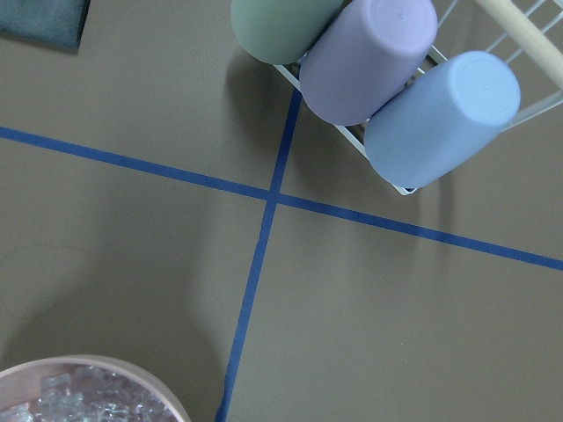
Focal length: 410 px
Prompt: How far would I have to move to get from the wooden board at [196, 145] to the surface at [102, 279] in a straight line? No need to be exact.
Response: Not in frame.

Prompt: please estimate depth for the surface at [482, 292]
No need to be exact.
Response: 41 cm.

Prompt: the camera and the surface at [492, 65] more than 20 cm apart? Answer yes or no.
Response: Yes.

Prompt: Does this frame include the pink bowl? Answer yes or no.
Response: Yes.

